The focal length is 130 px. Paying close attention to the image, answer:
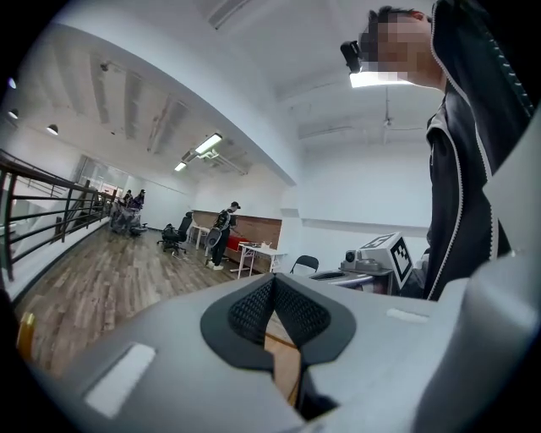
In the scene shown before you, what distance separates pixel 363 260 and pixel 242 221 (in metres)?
3.60

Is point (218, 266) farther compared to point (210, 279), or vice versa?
point (218, 266)

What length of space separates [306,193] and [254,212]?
1.45m

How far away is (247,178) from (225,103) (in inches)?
108.51

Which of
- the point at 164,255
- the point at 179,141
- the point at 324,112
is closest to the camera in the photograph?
the point at 324,112

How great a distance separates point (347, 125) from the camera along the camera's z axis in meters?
1.99

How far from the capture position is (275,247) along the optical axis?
2.83 metres

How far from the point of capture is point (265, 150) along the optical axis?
170.8 centimetres

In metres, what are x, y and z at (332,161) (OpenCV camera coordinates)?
(1.245, -1.055, 2.384)

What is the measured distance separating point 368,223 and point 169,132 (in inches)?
225.13

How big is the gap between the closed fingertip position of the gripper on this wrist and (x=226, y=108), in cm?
165.4

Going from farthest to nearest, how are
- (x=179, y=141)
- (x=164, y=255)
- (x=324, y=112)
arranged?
(x=179, y=141) → (x=164, y=255) → (x=324, y=112)

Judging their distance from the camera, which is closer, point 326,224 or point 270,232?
point 326,224

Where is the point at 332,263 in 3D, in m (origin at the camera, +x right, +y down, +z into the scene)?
(1.062, 0.910, 2.032)

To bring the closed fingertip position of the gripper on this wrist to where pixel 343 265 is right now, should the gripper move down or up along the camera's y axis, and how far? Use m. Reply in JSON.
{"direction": "down", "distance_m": 0.044}

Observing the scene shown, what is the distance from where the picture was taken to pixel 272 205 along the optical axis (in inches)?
120.49

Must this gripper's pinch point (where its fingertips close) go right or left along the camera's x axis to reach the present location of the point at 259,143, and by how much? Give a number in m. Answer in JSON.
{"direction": "left", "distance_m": 0.178}

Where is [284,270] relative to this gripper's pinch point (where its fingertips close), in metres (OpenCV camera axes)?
(0.235, 1.126, 2.320)

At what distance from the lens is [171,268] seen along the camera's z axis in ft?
6.41

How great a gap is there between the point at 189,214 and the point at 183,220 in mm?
257

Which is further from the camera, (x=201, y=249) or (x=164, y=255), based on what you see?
(x=201, y=249)

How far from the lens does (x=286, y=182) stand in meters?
2.53

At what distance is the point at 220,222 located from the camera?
9.062ft

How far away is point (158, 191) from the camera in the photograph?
425.3 centimetres

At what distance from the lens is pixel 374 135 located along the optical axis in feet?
6.12

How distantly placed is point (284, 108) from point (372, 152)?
73.74 inches

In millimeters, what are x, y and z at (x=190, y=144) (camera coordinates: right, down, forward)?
(-2769, -2301, 3569)
